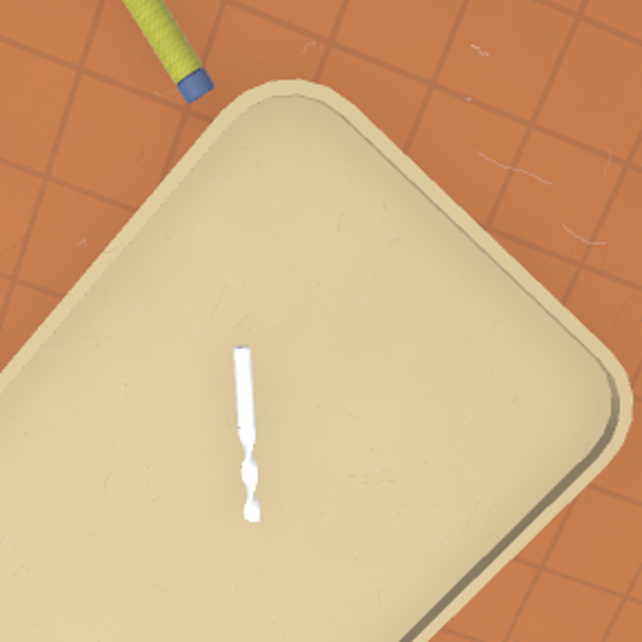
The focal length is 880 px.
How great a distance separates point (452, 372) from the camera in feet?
1.335

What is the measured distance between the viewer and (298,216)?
1.264ft

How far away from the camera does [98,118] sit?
370 millimetres

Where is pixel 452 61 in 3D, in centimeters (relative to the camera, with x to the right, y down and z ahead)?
(5.4, -10.9, 38.4)

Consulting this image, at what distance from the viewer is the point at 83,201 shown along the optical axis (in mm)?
376

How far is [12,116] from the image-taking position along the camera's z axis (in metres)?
0.366

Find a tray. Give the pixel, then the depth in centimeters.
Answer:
[136, 458], 39.6 centimeters

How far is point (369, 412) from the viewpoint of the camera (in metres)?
0.406

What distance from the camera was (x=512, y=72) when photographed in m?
0.388

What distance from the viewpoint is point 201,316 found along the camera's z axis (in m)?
0.388
